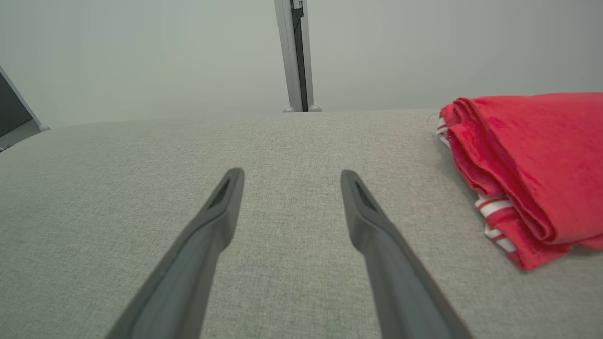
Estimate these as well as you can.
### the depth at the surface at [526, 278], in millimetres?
About 158 mm.

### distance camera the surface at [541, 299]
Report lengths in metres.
I'd say 0.148 m.

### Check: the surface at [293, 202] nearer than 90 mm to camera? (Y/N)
N.

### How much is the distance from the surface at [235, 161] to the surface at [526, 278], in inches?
I'd say 10.7 in.

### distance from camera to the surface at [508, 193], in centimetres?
Depth: 17.5 cm.

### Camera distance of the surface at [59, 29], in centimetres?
Its depth is about 64.3 cm.

